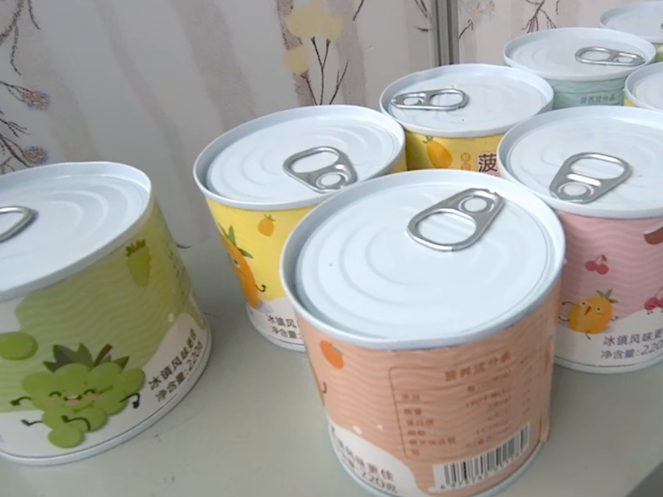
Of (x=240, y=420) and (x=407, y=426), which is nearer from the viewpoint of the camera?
(x=407, y=426)

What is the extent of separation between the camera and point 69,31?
67.5cm

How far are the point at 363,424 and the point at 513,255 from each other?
2.23 inches

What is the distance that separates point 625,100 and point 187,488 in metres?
0.209

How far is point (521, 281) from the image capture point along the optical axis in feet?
0.376

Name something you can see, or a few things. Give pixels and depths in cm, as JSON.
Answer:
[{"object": "orange can", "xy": [422, 339], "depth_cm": 10.5}]

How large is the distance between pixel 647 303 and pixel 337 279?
9.7 cm

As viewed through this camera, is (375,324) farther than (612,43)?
No

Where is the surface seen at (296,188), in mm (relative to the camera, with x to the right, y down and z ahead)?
(-10, -19, 175)

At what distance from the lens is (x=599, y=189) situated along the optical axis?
0.137 m

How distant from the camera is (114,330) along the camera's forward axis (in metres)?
0.166

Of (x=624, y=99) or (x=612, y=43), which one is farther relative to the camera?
(x=612, y=43)

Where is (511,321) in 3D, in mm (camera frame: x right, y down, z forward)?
(40, 15, 104)

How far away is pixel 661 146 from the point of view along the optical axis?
0.151 meters

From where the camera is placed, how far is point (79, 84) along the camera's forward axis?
70.2cm

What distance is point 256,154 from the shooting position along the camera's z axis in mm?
203

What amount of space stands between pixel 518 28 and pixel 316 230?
2.303ft

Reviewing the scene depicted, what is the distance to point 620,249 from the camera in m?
0.130
